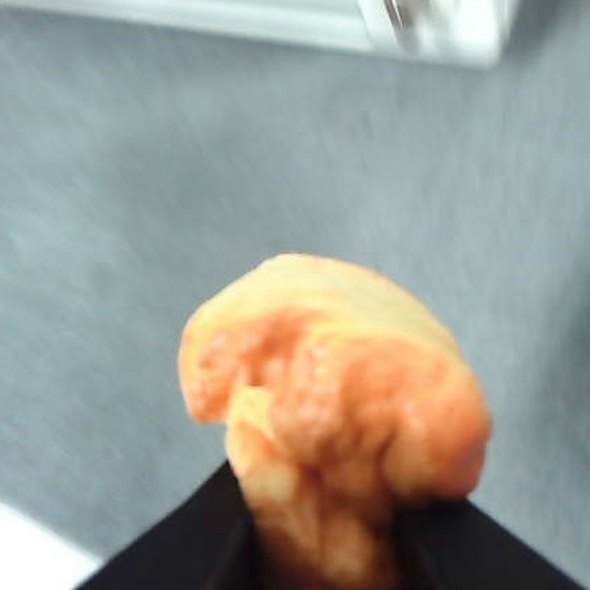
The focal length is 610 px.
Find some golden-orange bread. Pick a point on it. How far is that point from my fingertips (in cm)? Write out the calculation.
Where the fingertips would meet: at (328, 430), depth ≈ 12.3 cm
Golden-orange bread: at (346, 394), depth ≈ 7.8 cm
Forward = object depth - fingertip depth = 7.8 - 12.3 = -4.5 cm
Right of the fingertips ≈ 0.2 cm
Down from the fingertips ≈ -1.5 cm
Total distance = sqrt(forward^2 + right^2 + down^2) = sqrt((-4.5)^2 + 0.2^2 + (-1.5)^2) = 4.7 cm
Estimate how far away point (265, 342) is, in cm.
8.3
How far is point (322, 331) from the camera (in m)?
0.083
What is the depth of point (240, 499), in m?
0.086
